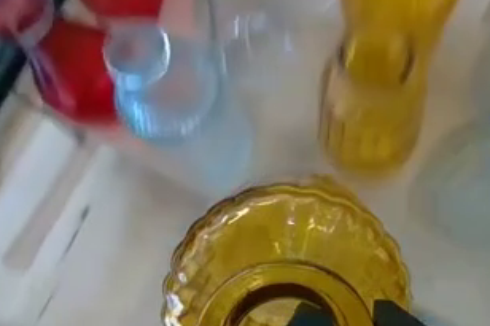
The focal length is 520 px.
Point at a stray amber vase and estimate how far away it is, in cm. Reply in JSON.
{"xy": [373, 78], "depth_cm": 24.6}
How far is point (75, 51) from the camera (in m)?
0.301
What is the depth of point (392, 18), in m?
0.280
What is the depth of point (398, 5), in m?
0.273
